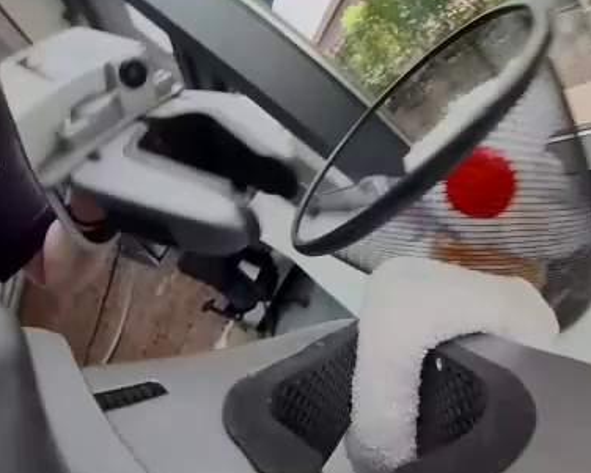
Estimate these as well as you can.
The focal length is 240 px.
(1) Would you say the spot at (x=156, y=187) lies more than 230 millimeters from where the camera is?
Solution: No.
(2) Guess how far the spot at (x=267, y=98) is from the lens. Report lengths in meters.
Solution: 0.382 meters.
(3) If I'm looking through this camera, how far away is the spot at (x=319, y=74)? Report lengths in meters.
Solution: 0.389 meters.
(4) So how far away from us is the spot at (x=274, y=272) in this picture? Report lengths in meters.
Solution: 1.670 meters.
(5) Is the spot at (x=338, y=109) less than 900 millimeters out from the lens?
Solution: Yes.
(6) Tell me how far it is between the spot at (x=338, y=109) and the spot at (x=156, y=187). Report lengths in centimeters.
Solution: 39.9 centimeters.
